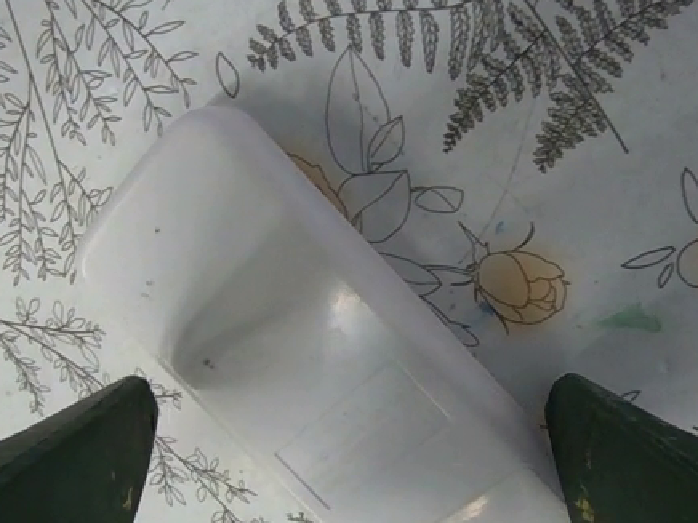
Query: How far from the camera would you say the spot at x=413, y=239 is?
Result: Around 150 mm
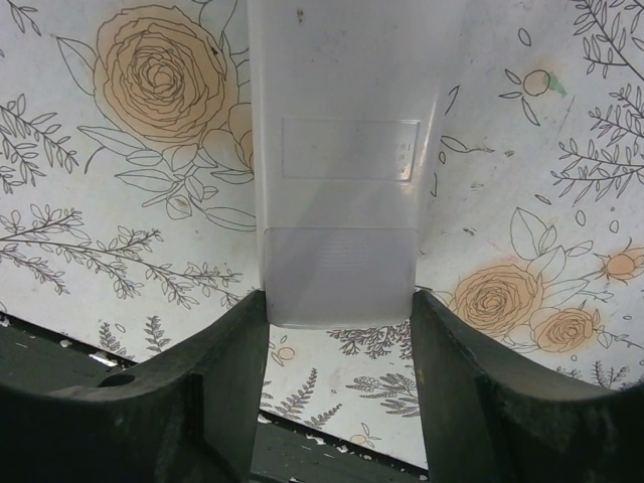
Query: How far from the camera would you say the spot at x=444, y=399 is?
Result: Around 98 mm
